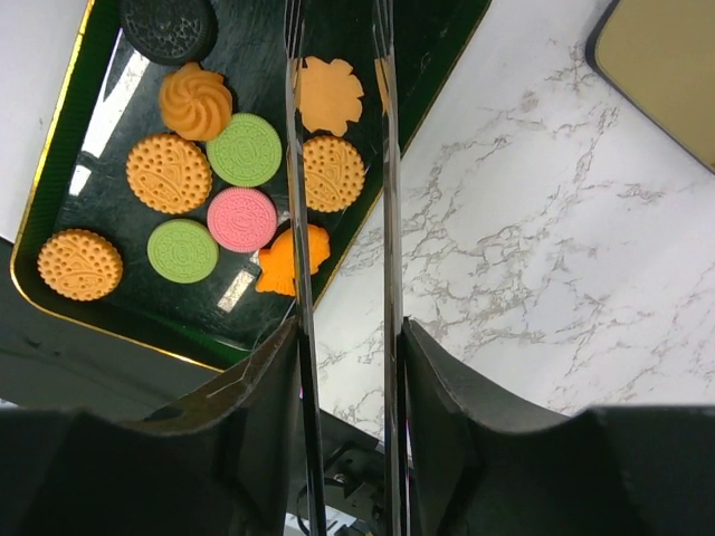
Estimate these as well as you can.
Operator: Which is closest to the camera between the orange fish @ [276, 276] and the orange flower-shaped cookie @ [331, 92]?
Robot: the orange flower-shaped cookie
